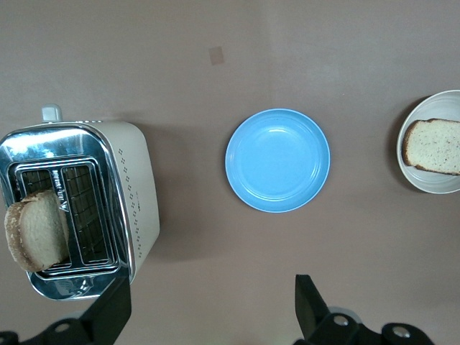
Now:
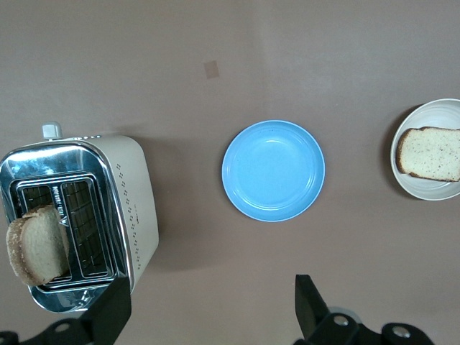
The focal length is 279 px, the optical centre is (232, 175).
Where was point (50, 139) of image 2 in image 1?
[50, 122]
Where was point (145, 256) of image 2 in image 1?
[146, 244]
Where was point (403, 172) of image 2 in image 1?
[409, 164]
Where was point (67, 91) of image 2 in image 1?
[67, 75]
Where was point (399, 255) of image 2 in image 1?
[402, 248]
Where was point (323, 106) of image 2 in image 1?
[329, 95]
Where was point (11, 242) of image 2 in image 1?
[10, 226]
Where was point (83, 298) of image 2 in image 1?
[82, 287]
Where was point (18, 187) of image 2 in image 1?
[16, 170]
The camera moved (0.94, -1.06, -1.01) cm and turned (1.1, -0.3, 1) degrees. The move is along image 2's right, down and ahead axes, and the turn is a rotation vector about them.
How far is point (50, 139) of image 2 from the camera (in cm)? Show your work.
Match in image 1: (50, 122)
Lens distortion: small
Corrected for the turn = (50, 122) rotated by (-1.1, 0.3, -1) degrees = (52, 131)
Shift in y = 131 - 139 = -8 px, too small to triangulate
Estimated depth ~ 40.1 cm
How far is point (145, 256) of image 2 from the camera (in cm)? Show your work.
Match in image 1: (146, 244)
Lens distortion: small
Corrected for the turn = (146, 244) rotated by (-1.1, 0.3, -1) degrees = (148, 251)
Shift in y = 251 - 256 = -5 px, too small to triangulate
Estimated depth ~ 46.2 cm
